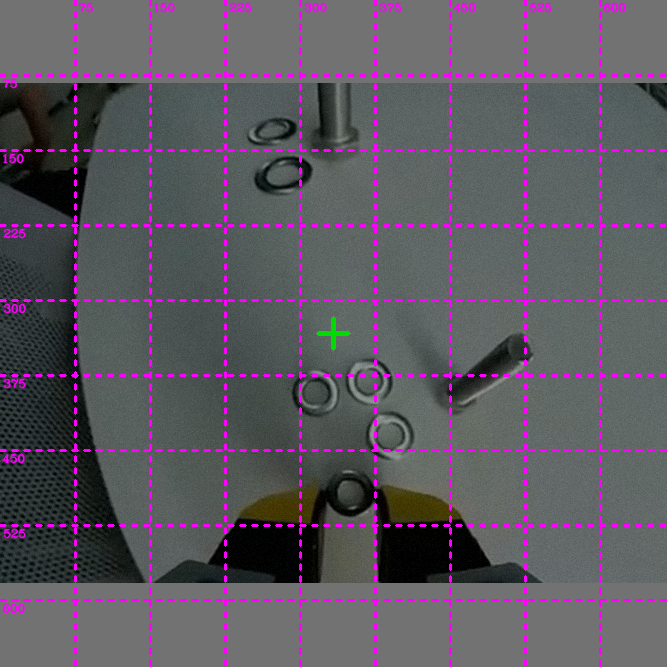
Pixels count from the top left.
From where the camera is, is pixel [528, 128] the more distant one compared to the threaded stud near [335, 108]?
yes
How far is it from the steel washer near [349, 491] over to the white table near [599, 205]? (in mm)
262 millimeters
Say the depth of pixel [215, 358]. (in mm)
144 millimeters
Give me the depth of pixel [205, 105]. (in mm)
238 millimeters
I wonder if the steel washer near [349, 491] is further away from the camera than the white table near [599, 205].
no
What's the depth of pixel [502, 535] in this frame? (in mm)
109 millimeters
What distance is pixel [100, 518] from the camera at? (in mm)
133 millimeters
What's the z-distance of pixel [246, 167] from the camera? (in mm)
192 millimeters
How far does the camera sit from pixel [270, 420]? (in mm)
133 millimeters
